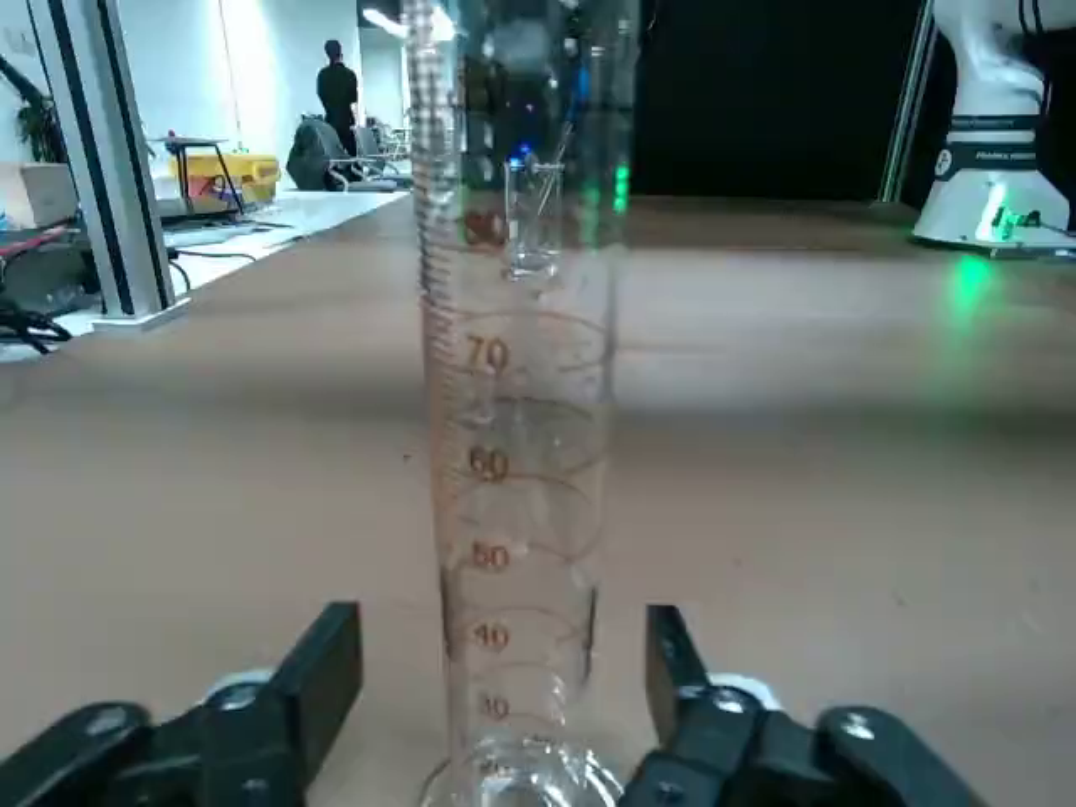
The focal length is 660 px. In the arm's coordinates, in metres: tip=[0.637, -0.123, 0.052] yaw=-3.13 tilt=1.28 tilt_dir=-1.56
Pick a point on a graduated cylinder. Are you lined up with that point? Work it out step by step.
Graduated cylinder: pixel (513, 437)
Where the gripper would land, going straight down: (511, 772)
Gap right in the picture ≈ 0.005 m
Gap up in the picture ≈ -0.033 m, ignoring height (the point only appears above the landing spot because of the viewpoint)
Picture right, in the arm's axes = (cos(yaw), sin(yaw)) = (cos(-3.13), sin(-3.13)) = (-1.000, -0.012)
Picture up, in the arm's axes = (-sin(yaw), cos(yaw)) = (0.012, -1.000)
Move = gap right × picture right + gap up × picture up = 0.005 × (-1.000, -0.012) + (-0.033) × (0.012, -1.000) = (-0.005, 0.033) m
Goal = tip + move = (0.637, -0.123) + (-0.005, 0.033) = (0.632, -0.090) m
Length of the move = √((-0.005)² + 0.033²) = 0.033 m
Lined up (within 0.02 m)? 0.033 ≥ 0.02, so no
